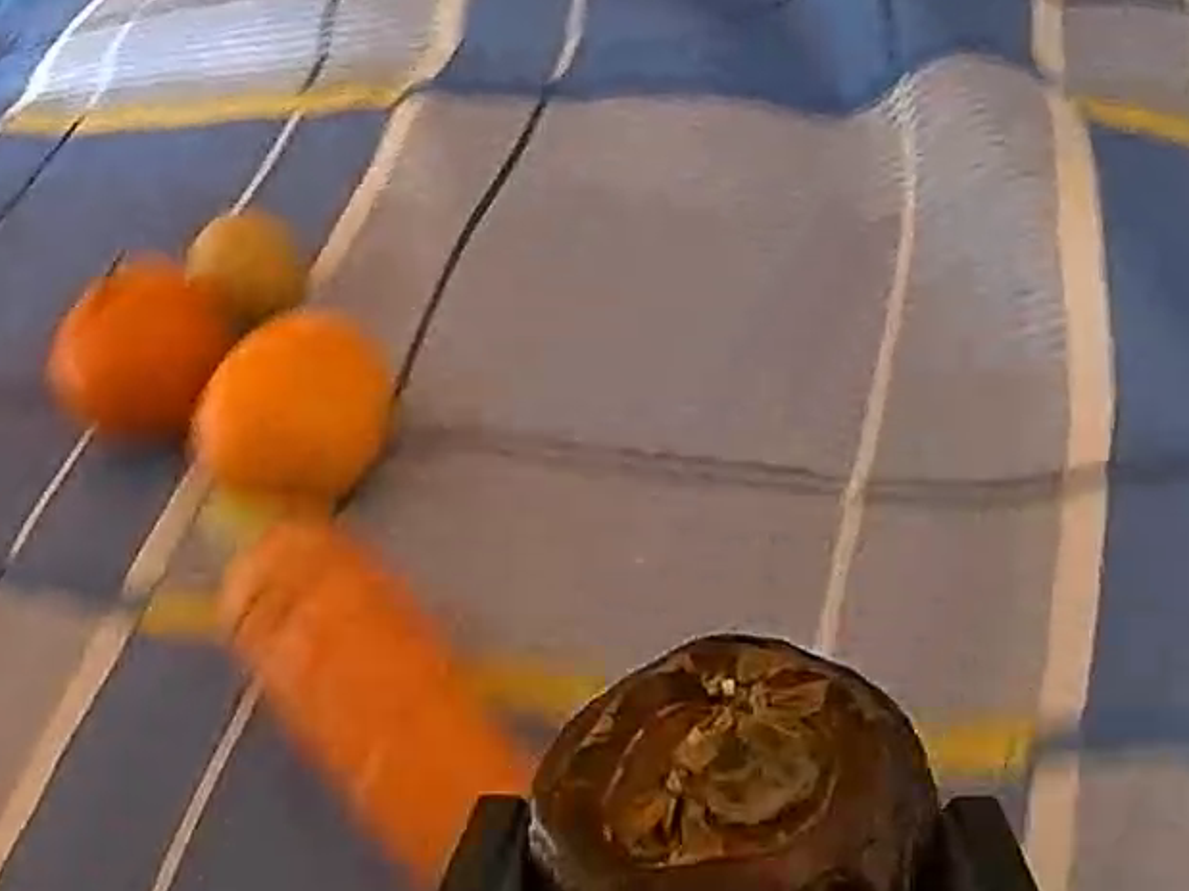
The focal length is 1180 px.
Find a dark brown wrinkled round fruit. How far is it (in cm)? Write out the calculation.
Position in the image: (732, 795)
Edge pixels: (529, 845), (934, 845)
Size in the image = 934 - 529 = 405 px
Real size ≈ 3.8 cm
Distance = focal length × real size / size in the image = 1180 × 3.8 / 405 = 11.1 cm
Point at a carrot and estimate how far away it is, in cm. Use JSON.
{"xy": [363, 686], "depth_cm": 16.5}
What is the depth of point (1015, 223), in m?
0.220
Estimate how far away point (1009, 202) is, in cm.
22.3
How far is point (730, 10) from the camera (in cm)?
29.0
